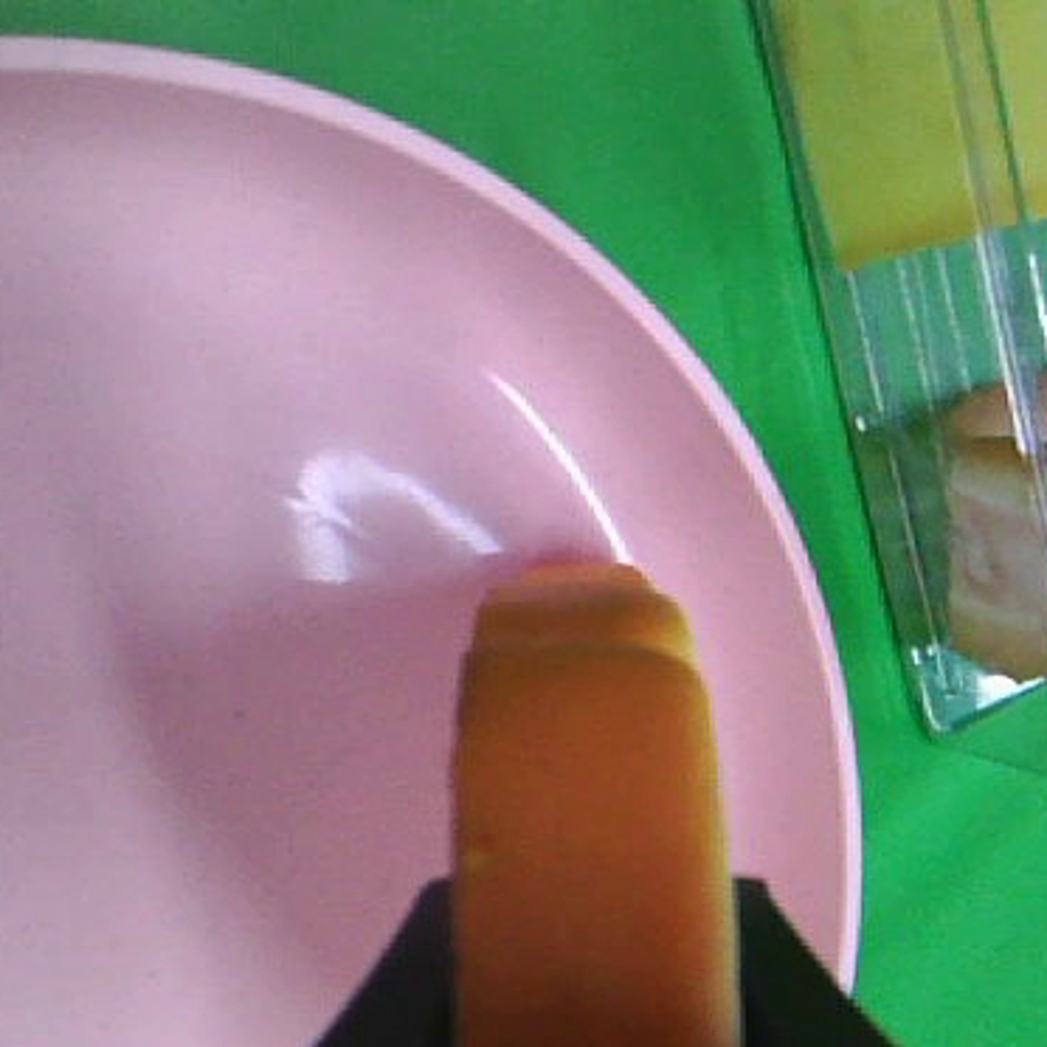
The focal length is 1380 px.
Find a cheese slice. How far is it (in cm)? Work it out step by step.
Position in the image: (598, 944)
Edges: (457, 956), (735, 956)
Apparent size = 735 - 457 = 278 px
Real size ≈ 1.8 cm
Distance from the camera = focal length · real size / apparent size = 1380 · 1.8 / 278 = 8.9 cm
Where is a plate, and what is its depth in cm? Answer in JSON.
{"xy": [142, 392], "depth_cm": 17.9}
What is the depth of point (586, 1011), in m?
0.086
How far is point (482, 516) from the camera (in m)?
0.203
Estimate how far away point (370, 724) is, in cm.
19.9
